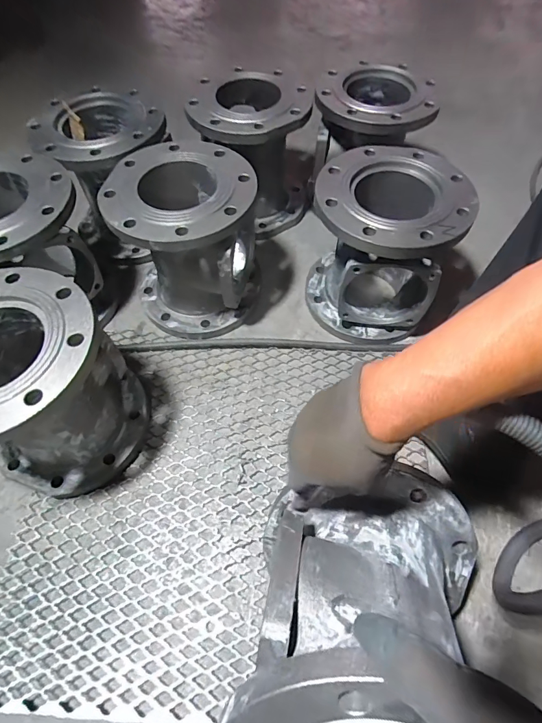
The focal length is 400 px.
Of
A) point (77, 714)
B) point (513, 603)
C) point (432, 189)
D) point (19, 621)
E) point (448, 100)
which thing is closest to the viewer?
point (513, 603)

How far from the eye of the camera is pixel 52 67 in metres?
1.568

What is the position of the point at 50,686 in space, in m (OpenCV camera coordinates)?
(-0.272, 0.402, 0.497)

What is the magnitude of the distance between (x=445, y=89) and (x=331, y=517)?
49.28 inches

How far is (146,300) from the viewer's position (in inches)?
31.56

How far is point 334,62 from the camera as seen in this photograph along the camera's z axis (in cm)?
143.6

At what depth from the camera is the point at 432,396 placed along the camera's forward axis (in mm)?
277

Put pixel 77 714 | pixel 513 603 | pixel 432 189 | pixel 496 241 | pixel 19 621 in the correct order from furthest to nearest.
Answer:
pixel 496 241 → pixel 432 189 → pixel 19 621 → pixel 77 714 → pixel 513 603

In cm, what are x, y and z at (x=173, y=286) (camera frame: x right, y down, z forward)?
(-17.8, -13.7, 73.3)

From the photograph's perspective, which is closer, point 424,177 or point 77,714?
point 77,714

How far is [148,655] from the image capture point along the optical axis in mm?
518

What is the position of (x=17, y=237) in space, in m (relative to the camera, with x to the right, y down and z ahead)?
(-0.365, -0.179, 0.580)

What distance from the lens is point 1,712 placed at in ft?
1.579

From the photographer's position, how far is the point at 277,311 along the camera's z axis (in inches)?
32.03

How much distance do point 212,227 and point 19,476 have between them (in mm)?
479

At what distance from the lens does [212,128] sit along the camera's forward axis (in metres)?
0.731

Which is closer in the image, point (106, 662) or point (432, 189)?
point (106, 662)

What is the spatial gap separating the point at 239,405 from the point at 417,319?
35.3cm

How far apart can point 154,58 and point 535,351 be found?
5.821 feet

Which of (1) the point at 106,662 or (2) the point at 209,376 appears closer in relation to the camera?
(1) the point at 106,662

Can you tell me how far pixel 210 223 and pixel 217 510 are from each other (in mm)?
430

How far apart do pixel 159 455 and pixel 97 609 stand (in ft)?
0.730

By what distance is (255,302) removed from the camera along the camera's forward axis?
827mm
